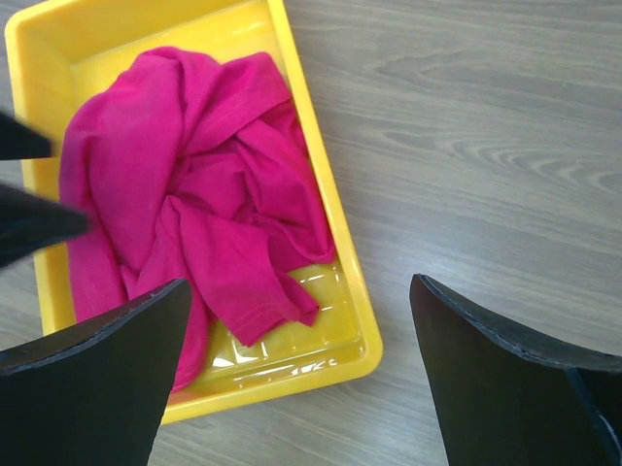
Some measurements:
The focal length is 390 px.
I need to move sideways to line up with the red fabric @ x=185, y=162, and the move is 3.8 in left.
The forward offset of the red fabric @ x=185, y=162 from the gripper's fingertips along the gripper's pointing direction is 6.3 in.
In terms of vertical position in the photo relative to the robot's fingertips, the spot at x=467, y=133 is further up.
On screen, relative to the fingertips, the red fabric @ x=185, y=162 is higher.
